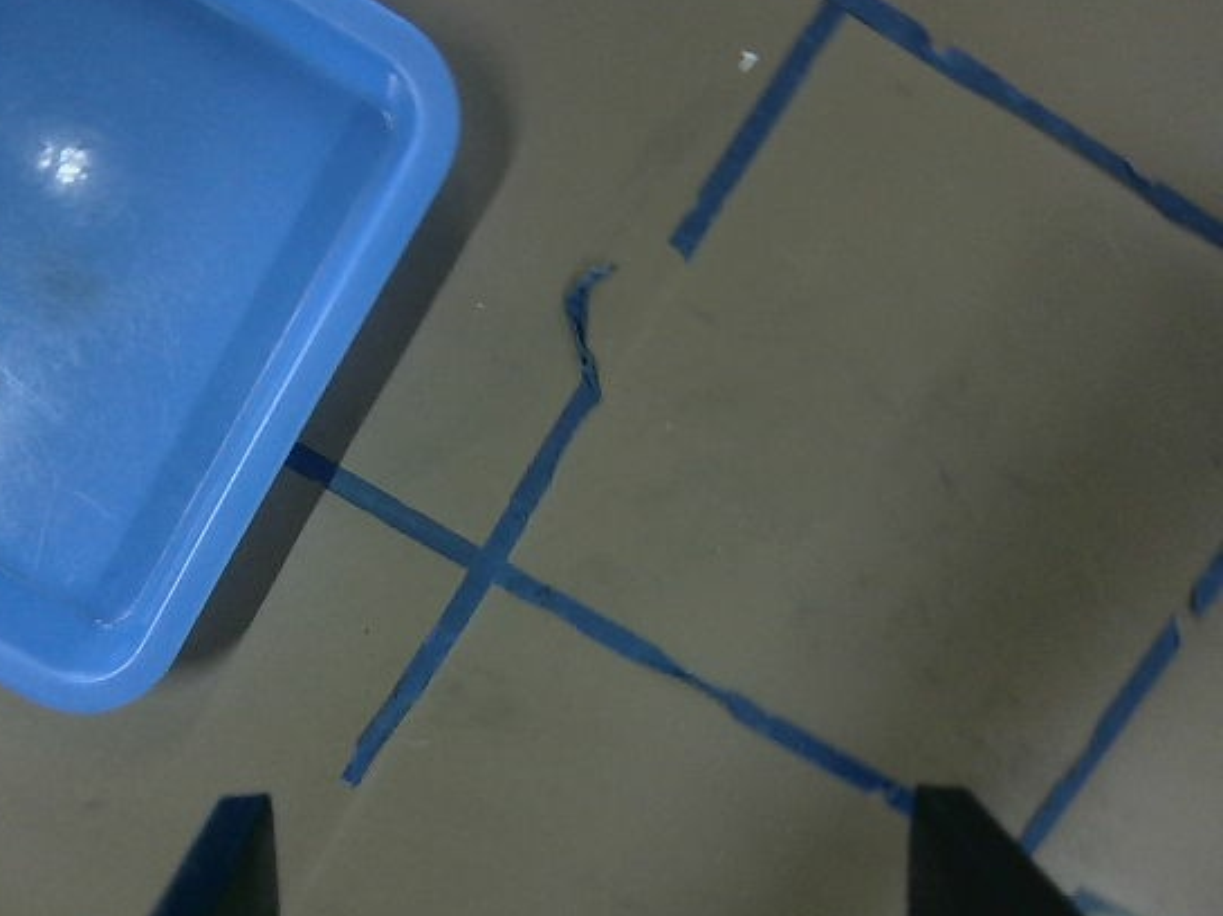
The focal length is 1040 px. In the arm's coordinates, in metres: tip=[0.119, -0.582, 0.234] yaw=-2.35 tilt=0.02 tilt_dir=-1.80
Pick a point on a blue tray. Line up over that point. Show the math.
Blue tray: pixel (173, 147)
Where the gripper would land: (539, 540)
Offset right in the image ≈ -0.124 m
Offset up in the image ≈ 0.144 m
Image right, in the arm's axes = (cos(yaw), sin(yaw)) = (cos(-2.35), sin(-2.35)) = (-0.703, -0.711)
Image up, in the arm's axes = (-sin(yaw), cos(yaw)) = (0.711, -0.703)
Move = offset right × image right + offset up × image up = -0.124 × (-0.703, -0.711) + 0.144 × (0.711, -0.703) = (0.190, -0.013) m
Goal = tip + move = (0.119, -0.582) + (0.190, -0.013) = (0.309, -0.595) m
Length of the move = √(0.190² + (-0.013)²) = 0.190 m
Lined up before moving (within 0.02 m)? 0.190 ≥ 0.02, so no
